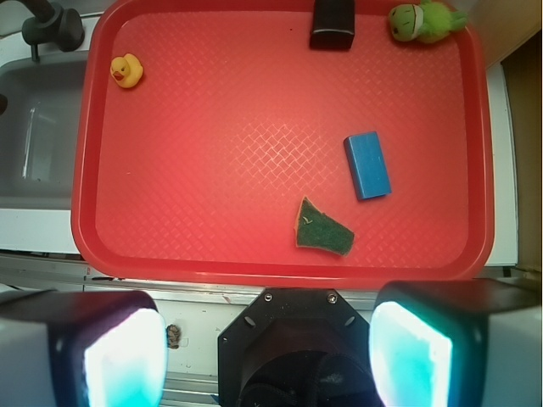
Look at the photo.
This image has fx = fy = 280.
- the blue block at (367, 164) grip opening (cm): 3.2
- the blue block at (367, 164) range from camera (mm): 262
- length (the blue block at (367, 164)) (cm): 6.3
